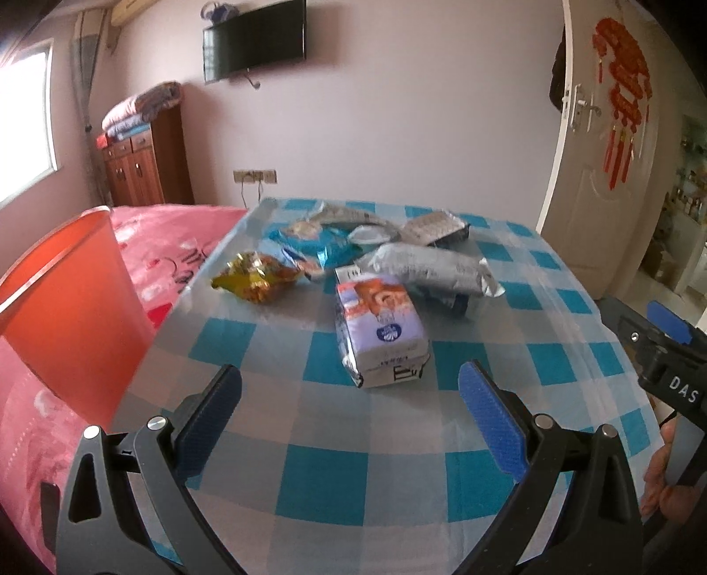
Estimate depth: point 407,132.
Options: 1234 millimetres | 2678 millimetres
1234 millimetres
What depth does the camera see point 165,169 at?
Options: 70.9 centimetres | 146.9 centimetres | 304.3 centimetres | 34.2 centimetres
146.9 centimetres
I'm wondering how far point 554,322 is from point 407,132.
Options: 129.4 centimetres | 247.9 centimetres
129.4 centimetres
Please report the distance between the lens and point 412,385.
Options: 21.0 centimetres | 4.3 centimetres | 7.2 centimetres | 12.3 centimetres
21.0 centimetres
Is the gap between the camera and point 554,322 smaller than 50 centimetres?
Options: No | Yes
Yes
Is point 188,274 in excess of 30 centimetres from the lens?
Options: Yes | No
Yes
